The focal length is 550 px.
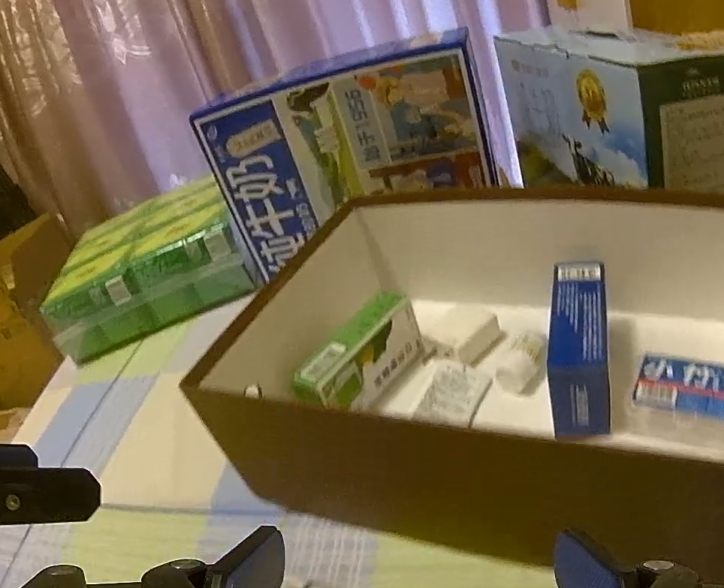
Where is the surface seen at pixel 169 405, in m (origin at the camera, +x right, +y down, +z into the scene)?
(-0.195, 0.105, 0.534)

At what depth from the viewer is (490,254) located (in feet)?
1.538

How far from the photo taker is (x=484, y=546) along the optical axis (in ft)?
0.962

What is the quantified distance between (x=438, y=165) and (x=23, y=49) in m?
1.678

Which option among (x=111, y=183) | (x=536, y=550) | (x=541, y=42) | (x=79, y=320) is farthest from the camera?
(x=111, y=183)

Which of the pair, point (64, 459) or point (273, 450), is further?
point (64, 459)

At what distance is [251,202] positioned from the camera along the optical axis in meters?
0.595

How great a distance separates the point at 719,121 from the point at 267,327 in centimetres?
40.4

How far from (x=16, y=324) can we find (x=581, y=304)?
1.242 m

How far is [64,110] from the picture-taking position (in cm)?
160.0

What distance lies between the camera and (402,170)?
21.44 inches

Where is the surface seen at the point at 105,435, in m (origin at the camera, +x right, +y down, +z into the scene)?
(-0.270, 0.135, 0.529)

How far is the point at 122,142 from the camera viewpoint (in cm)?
165.1

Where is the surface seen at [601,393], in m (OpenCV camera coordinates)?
(0.148, 0.059, 0.323)

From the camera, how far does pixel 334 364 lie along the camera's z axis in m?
0.409

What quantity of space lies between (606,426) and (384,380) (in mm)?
180

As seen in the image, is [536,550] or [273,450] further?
[273,450]

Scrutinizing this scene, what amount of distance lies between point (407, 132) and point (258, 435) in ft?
1.063

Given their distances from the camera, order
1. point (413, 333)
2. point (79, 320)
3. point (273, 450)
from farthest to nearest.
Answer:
1. point (79, 320)
2. point (413, 333)
3. point (273, 450)

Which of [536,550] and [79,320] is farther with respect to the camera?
[79,320]

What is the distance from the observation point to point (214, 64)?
1.424 m

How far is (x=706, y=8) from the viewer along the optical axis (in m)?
0.501

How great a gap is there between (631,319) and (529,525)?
0.791 feet
